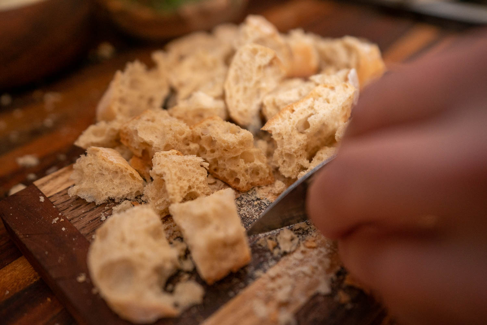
Give the depth of the bite-sized bread cube at x=308, y=125 relative to the camera. -> Around 21.5 centimetres.
From where this photo was taken, how far away is the knife? -> 18.8 centimetres, roughly.
